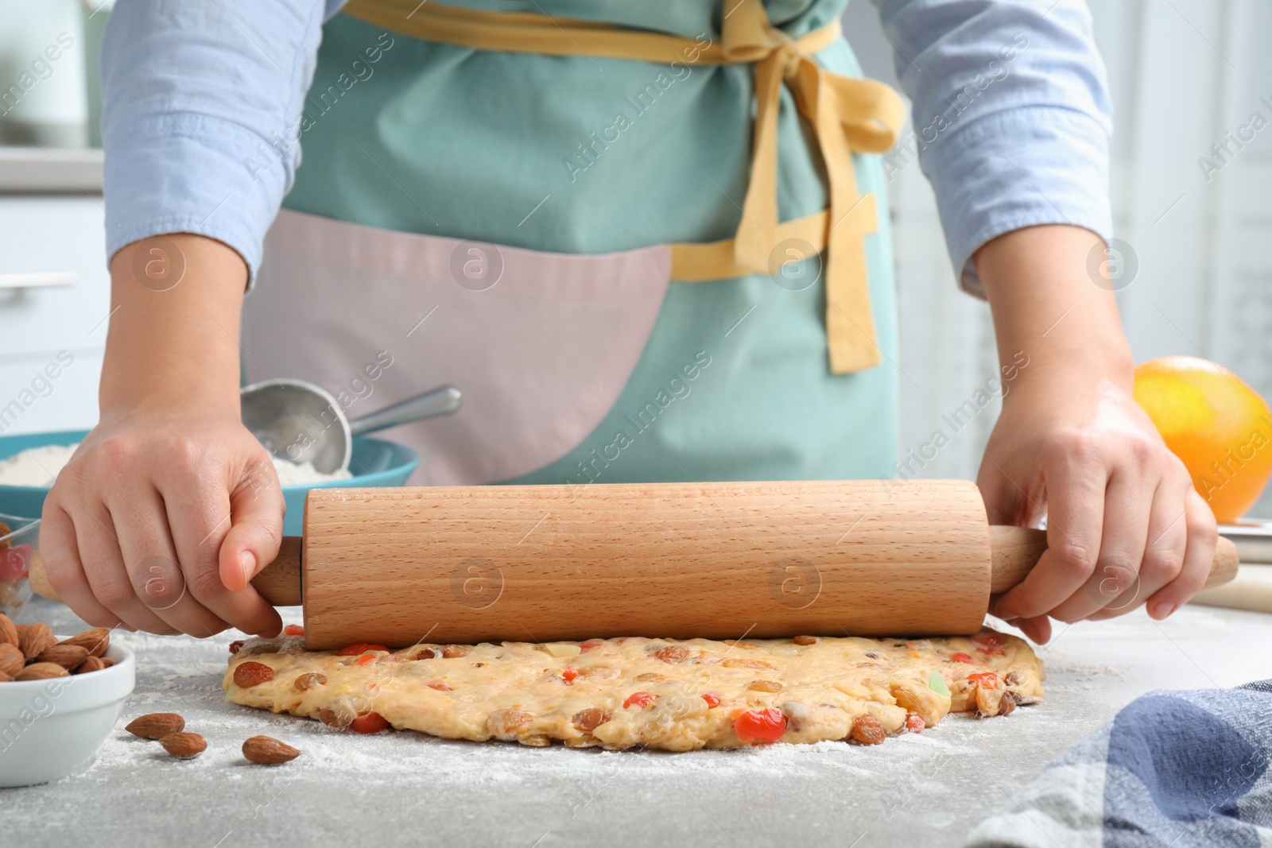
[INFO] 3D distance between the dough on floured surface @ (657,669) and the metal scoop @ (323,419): 24.3 cm
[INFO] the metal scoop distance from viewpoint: 77.4 cm
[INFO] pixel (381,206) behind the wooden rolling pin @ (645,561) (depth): 17.7 cm
